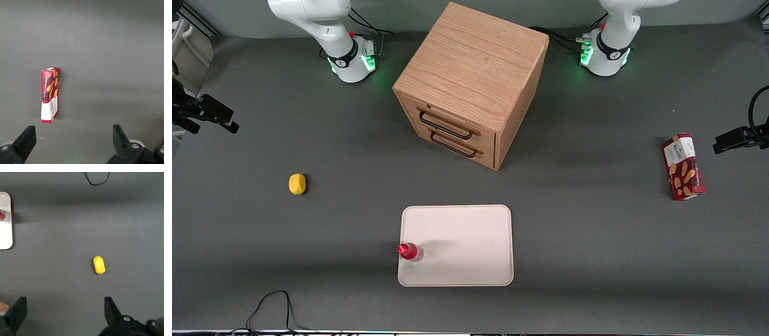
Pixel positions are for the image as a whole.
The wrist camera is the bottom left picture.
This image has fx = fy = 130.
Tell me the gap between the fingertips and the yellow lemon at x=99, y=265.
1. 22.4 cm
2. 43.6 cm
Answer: 2. 43.6 cm
